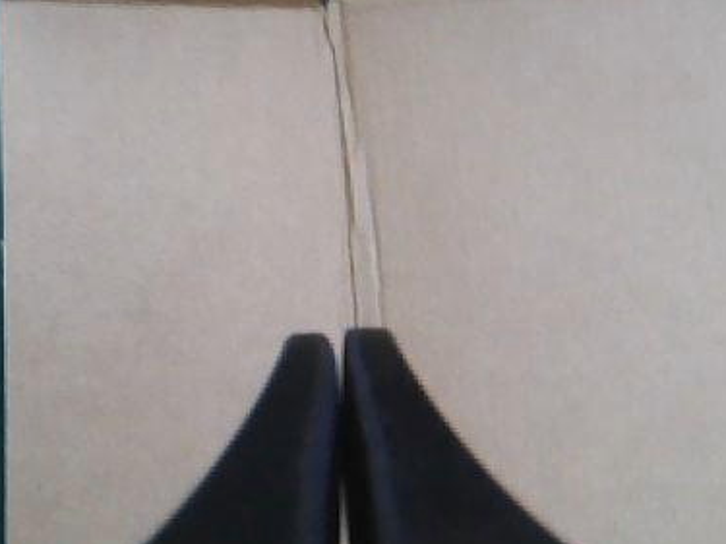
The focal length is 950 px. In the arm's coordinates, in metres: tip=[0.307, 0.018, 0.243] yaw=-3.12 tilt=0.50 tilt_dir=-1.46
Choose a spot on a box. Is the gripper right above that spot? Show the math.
Box: at (599, 130)
Spot straight below the gripper: (363, 327)
Error right in the picture ≈ 0.076 m
Error up in the picture ≈ 0.058 m
Picture right, in the arm's axes = (cos(yaw), sin(yaw)) = (cos(-3.12), sin(-3.12)) = (-1.000, -0.022)
Picture up, in the arm's axes = (-sin(yaw), cos(yaw)) = (0.022, -1.000)
Move = error right × picture right + error up × picture up = 0.076 × (-1.000, -0.022) + 0.058 × (0.022, -1.000) = (-0.075, -0.060) m
Goal = tip + move = (0.307, 0.018) + (-0.075, -0.060) = (0.232, -0.042) m
Length of the move = √((-0.075)² + (-0.060)²) = 0.096 m
Lined up (within 0.02 m)? 0.096 ≥ 0.02, so no
